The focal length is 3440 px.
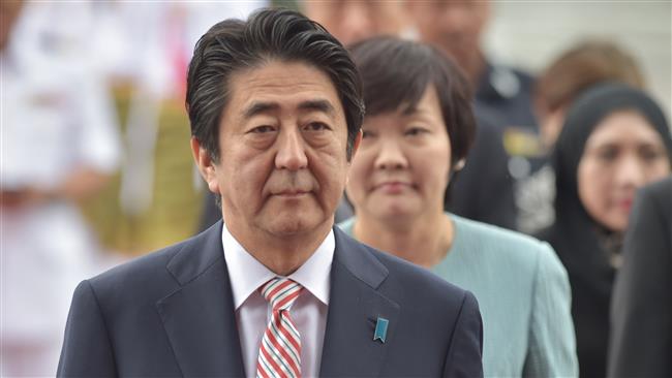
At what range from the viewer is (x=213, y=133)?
7.58 meters

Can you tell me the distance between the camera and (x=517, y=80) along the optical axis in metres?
17.6

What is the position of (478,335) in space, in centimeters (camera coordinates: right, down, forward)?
(32, 33, 769)

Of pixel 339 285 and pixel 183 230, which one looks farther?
pixel 183 230

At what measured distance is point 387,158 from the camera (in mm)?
9773

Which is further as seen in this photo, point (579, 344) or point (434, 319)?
point (579, 344)

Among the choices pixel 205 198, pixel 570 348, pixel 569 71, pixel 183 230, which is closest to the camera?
pixel 570 348

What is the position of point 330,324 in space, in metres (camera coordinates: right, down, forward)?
(-0.01, 0.29, 7.46)

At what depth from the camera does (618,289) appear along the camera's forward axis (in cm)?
1148

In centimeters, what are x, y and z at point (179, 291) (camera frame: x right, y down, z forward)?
(-34, 22, 746)

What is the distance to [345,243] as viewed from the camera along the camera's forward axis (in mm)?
7879

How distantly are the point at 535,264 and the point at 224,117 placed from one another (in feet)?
8.05

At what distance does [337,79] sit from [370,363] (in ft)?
2.09

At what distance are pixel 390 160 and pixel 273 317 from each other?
2.42 metres

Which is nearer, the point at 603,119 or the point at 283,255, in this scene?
the point at 283,255

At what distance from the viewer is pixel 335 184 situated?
745cm

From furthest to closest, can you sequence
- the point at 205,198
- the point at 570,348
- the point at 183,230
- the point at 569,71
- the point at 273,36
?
1. the point at 183,230
2. the point at 569,71
3. the point at 205,198
4. the point at 570,348
5. the point at 273,36

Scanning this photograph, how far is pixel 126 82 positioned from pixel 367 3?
5.04 meters

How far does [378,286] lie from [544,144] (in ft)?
31.2

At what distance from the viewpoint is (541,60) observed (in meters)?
28.2

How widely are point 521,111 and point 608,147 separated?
3069 mm

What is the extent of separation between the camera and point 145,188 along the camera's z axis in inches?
784

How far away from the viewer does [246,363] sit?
738 cm
